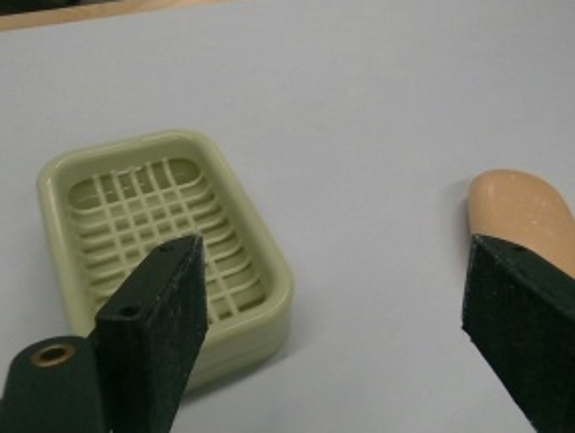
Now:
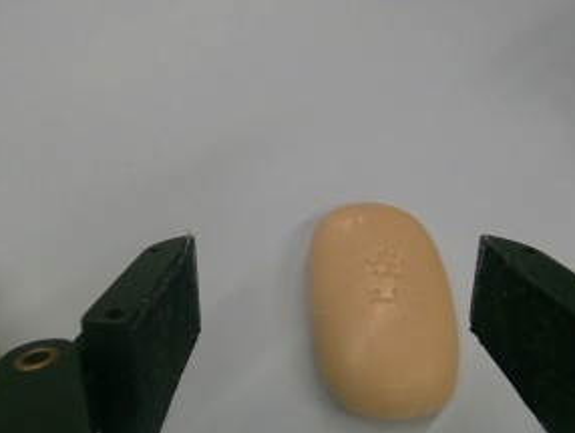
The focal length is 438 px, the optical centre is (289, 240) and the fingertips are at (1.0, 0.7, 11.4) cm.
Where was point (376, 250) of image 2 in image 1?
[522, 207]
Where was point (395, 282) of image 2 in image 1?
[538, 234]
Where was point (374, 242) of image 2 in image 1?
[520, 200]
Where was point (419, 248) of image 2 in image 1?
[556, 209]
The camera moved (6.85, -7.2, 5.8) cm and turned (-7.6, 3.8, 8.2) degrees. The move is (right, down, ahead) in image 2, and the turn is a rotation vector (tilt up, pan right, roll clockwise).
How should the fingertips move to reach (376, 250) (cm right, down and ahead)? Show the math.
In image 1: (522, 207)
Lens distortion: small
With the camera's turn undone = (522, 207) rotated by (7.6, -3.8, -8.2) degrees = (480, 119)
Parallax in y = 119 - 250 = -131 px
Pixels from centre = 119 - 240 = -121 px
Depth = (focal length * move down - pixels from centre * move ahead) / parallax = (438 * (-7.2) - (-121) * 5.8) / (-131) = (-3153.6 - (-701.8)) / (-131) = -2451.8 / (-131) = 18.7 cm
Right of the camera = (x - centre x) * depth / focal length = (376 - 289) * 18.7 / 438 = 3.7 cm
Down from the camera = (y - centre y) * depth / focal length = (250 - 240) * 18.7 / 438 = 0.4 cm
Offset = (right, down, depth) - fingertips = (3.7, 0.4, 18.7) - (1.0, 0.7, 11.4) = (2.7, -0.3, 7.3) cm
If I closed now, would that point be between the fingertips? no
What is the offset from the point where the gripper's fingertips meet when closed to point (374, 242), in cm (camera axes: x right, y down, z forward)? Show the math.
In image 1: (520, 200)
Lens distortion: small
With the camera's turn undone = (520, 200) rotated by (7.6, -3.8, -8.2) degrees = (477, 112)
Parallax in y = 112 - 242 = -130 px
Pixels from centre = 112 - 240 = -128 px
Depth = (focal length * move down - pixels from centre * move ahead) / parallax = (438 * (-7.2) - (-128) * 5.8) / (-130) = (-3153.6 - (-742.4)) / (-130) = -2411.2 / (-130) = 18.5 cm
Right of the camera = (x - centre x) * depth / focal length = (374 - 289) * 18.5 / 438 = 3.6 cm
Down from the camera = (y - centre y) * depth / focal length = (242 - 240) * 18.5 / 438 = 0.1 cm
Offset = (right, down, depth) - fingertips = (3.6, 0.1, 18.5) - (1.0, 0.7, 11.4) = (2.6, -0.6, 7.1) cm
If I closed now, would that point be between the fingertips? no
